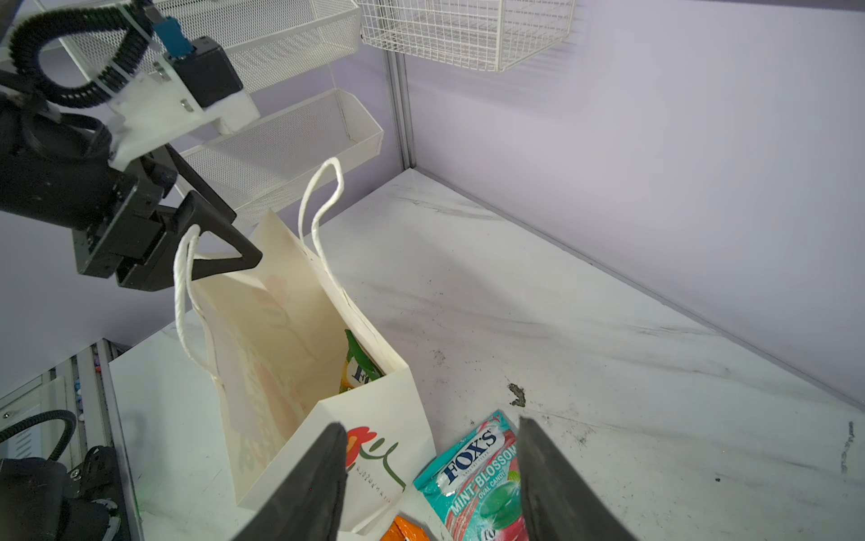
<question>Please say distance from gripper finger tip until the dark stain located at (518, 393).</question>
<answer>37.4 centimetres</answer>
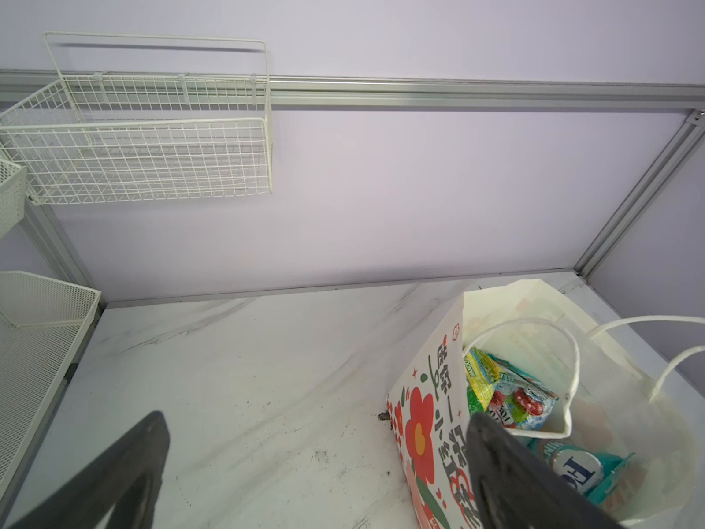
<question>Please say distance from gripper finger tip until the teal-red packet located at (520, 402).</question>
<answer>34.6 centimetres</answer>
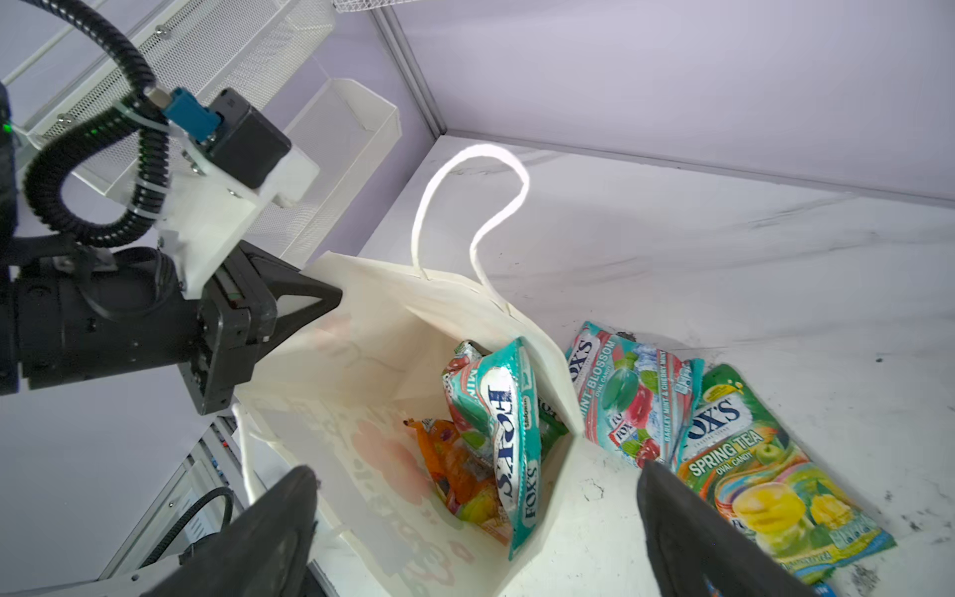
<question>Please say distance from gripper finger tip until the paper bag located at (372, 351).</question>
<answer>25.3 centimetres</answer>
